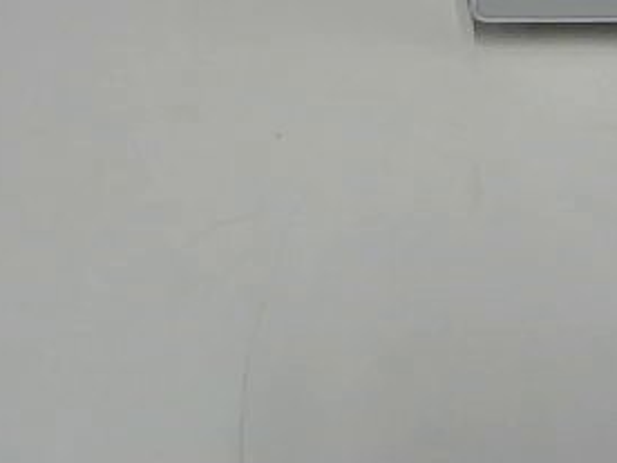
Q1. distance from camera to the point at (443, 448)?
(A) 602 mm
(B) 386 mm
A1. B

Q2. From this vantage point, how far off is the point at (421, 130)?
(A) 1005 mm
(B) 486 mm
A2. B

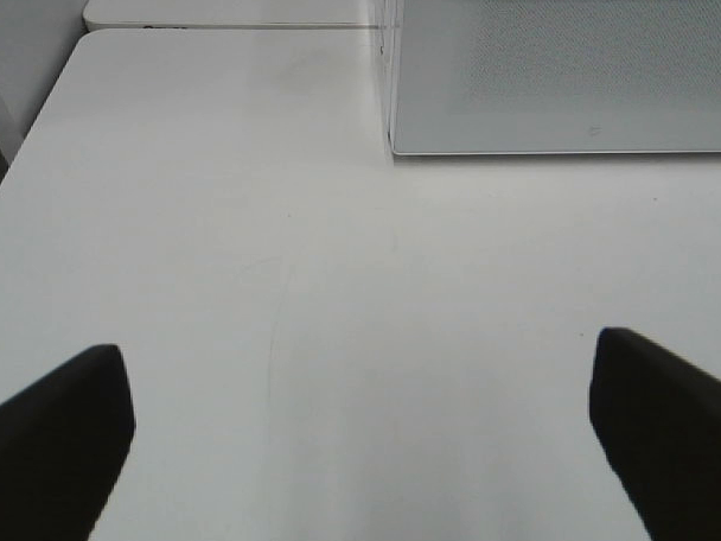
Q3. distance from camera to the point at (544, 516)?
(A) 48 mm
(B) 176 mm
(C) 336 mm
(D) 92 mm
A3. C

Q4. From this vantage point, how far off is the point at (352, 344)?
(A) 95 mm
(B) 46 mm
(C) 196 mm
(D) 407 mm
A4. D

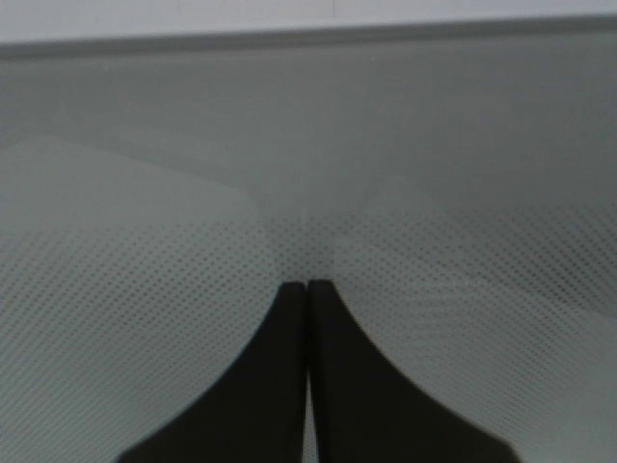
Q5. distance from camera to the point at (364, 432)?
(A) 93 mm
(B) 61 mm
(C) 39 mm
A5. B

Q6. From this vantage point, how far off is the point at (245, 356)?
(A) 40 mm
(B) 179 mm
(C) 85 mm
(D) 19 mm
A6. C

